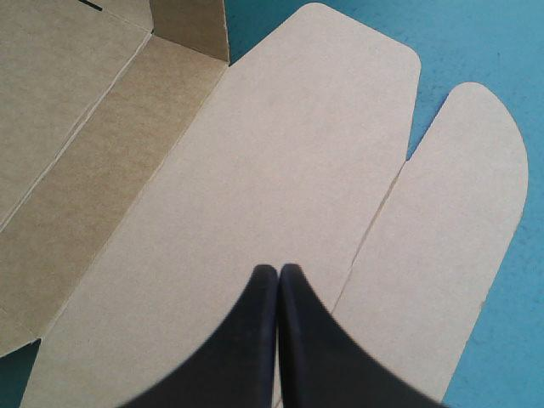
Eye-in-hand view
Query: How far does pixel (507, 32) lie from the point of view of this shot?
Result: 40.2 centimeters
Query: What depth does the camera see pixel (190, 225) at?
Result: 35.5 centimeters
Query: does pixel (53, 311) sit closer to the lens than pixel (493, 33) does
Write 1 for yes and 0 for no.
Result: 1
Query: which one is more distant pixel (263, 19) or pixel (38, 243)
Result: pixel (263, 19)
Query: Length of the straight line joining pixel (438, 152) and pixel (190, 225)?
Result: 22.3 centimeters
Query: How far is pixel (438, 152) from where the picture was taken?
Result: 36.9 centimeters
